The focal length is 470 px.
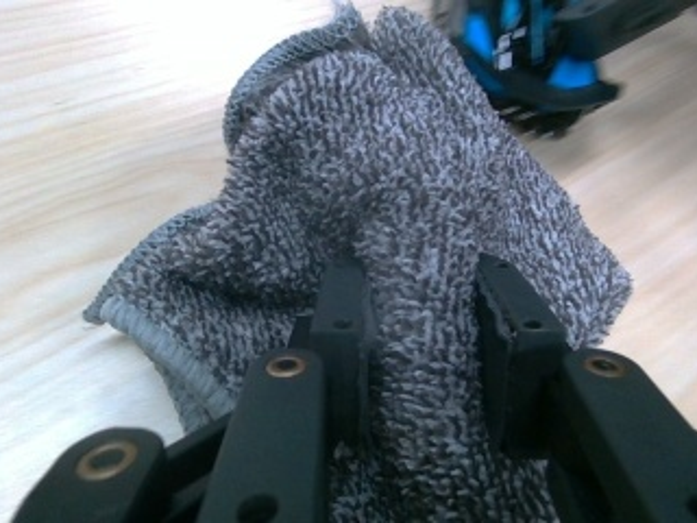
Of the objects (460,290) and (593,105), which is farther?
(593,105)

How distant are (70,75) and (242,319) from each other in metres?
0.133

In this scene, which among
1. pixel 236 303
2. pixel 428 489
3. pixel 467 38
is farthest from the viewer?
pixel 467 38

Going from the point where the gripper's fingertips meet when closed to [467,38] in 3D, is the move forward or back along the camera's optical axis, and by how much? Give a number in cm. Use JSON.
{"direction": "forward", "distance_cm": 5.6}

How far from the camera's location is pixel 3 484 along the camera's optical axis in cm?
11.7

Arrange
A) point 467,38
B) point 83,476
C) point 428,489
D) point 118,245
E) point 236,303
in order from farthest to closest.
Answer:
point 467,38, point 118,245, point 236,303, point 428,489, point 83,476

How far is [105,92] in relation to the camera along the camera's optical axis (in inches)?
6.62

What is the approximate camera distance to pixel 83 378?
0.130m

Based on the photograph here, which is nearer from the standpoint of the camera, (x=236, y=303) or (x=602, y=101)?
(x=236, y=303)

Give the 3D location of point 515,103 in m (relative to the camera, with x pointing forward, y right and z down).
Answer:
(0.164, 0.059, -0.056)

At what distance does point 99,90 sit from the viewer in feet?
0.552

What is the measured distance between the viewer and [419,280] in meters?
0.081

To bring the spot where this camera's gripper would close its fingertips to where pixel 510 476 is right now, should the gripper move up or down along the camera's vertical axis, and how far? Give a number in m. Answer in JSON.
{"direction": "down", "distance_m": 0.026}

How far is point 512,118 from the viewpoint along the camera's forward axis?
179 mm

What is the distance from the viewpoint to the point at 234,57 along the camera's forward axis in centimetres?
18.5

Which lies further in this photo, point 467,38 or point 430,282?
point 467,38

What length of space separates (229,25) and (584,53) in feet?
0.453

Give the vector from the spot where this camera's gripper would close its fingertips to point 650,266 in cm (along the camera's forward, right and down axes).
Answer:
(6.6, 10.3, -0.5)

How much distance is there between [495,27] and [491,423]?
158 mm

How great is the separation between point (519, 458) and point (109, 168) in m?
0.147

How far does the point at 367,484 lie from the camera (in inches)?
3.00

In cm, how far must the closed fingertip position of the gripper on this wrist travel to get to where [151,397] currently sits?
7.6

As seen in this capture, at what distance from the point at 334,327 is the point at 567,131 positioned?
0.177 metres

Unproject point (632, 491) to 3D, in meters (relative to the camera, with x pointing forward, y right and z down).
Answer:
(0.045, 0.028, 0.023)

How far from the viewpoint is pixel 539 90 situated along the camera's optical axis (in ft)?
0.534

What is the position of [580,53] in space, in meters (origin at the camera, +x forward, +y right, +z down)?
(0.170, 0.086, -0.077)

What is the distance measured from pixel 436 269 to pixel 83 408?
0.102 metres
